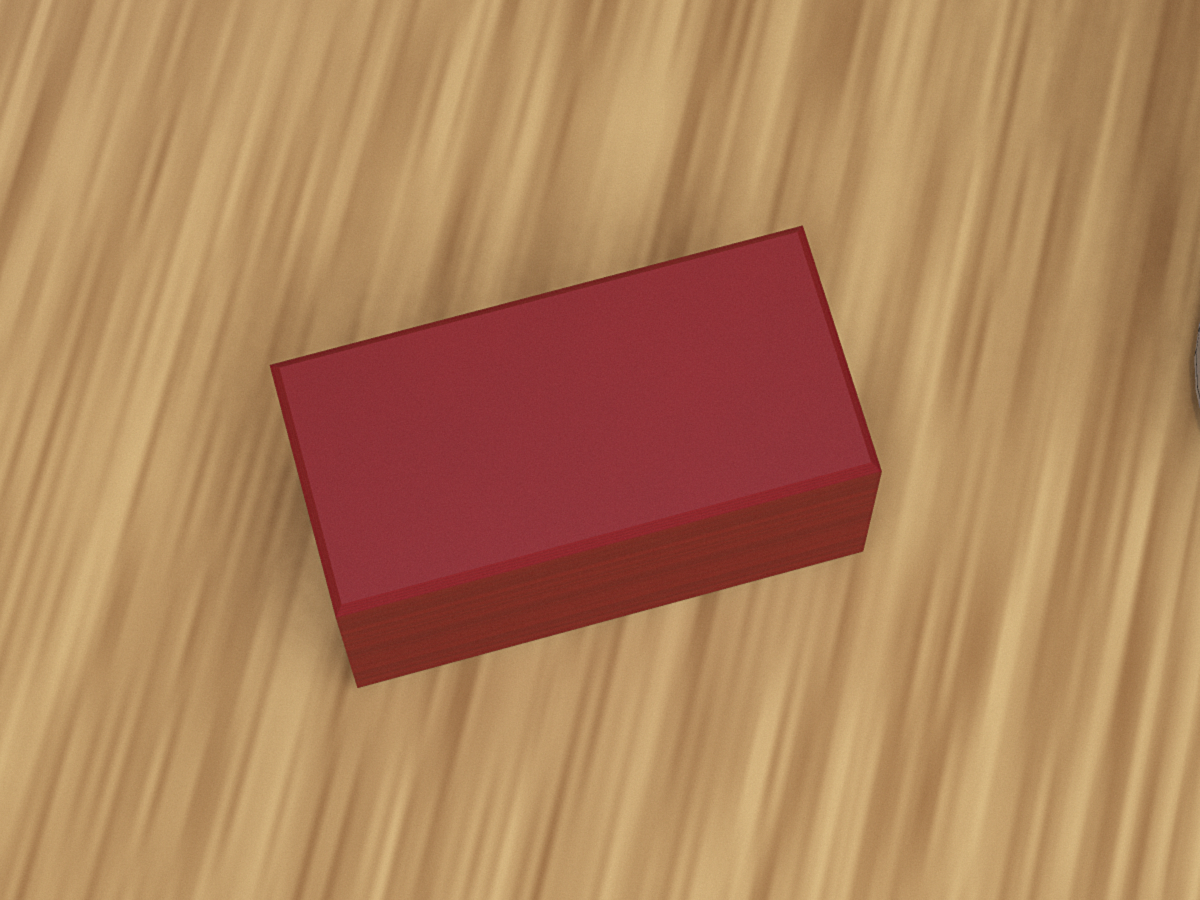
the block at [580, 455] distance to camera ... 46.1 centimetres
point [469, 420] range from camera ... 46.3 centimetres
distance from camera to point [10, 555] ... 50.0 centimetres
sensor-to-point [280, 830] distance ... 48.7 centimetres
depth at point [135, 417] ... 50.7 centimetres
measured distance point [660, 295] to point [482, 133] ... 6.6 centimetres
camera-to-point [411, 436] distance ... 46.2 centimetres
